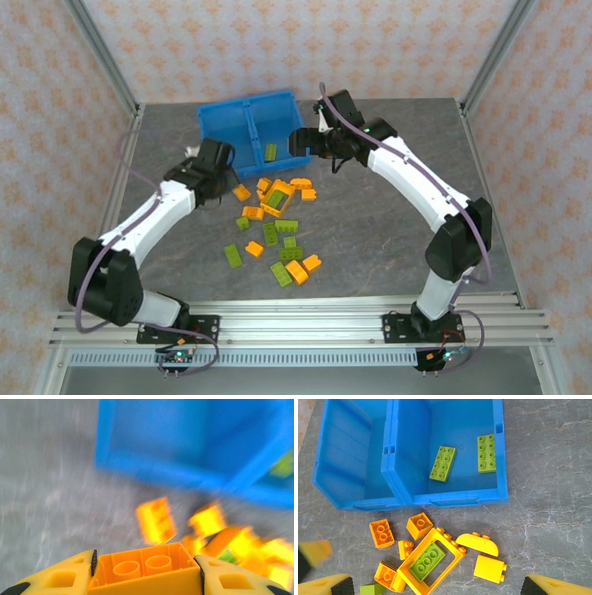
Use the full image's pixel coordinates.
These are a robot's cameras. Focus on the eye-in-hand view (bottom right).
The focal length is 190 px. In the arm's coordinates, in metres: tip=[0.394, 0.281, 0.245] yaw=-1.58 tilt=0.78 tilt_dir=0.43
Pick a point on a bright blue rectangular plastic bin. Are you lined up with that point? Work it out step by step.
Bright blue rectangular plastic bin: pixel (444, 498)
Spot straight below the gripper: (492, 564)
Offset right in the picture ≈ -0.057 m
Offset up in the picture ≈ 0.094 m
Picture right, in the arm's axes = (cos(yaw), sin(yaw)) = (cos(-1.58), sin(-1.58)) = (-0.009, -1.000)
Picture up, in the arm's axes = (-sin(yaw), cos(yaw)) = (1.000, -0.009)
Move = offset right × picture right + offset up × picture up = -0.057 × (-0.009, -1.000) + 0.094 × (1.000, -0.009) = (0.095, 0.056) m
New position = tip + move = (0.394, 0.281) + (0.095, 0.056) = (0.489, 0.337) m
Distance to move = √(0.095² + 0.056²) = 0.110 m
Lined up (within 0.02 m)? 0.110 ≥ 0.02, so no
